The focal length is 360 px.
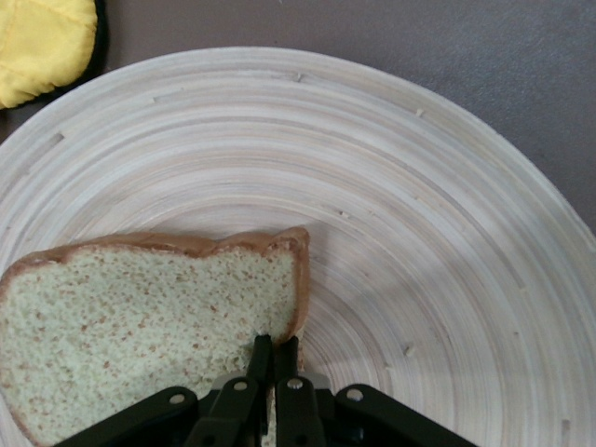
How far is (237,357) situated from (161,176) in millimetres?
79

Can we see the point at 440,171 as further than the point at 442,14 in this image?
No

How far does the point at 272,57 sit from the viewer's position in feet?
0.394

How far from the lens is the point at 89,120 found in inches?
5.29

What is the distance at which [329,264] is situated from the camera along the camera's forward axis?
0.494 feet

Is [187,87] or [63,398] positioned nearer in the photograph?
[187,87]

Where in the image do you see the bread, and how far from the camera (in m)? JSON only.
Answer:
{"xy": [139, 317], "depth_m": 0.145}

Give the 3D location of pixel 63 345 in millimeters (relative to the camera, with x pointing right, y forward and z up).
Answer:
(-100, 151, -51)

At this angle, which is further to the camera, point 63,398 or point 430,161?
point 63,398

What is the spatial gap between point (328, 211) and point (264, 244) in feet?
0.093

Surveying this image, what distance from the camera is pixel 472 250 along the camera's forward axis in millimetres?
128

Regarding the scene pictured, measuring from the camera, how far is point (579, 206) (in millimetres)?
145

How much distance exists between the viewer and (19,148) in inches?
5.50

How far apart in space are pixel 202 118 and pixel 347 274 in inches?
3.28

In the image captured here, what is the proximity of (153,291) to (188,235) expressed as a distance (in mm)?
27

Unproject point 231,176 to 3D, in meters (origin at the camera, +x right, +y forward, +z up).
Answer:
(-0.027, 0.142, 0.019)

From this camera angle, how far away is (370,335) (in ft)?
0.499

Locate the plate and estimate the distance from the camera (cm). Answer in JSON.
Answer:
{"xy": [418, 186], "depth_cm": 12.7}

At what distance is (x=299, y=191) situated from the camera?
0.141 meters
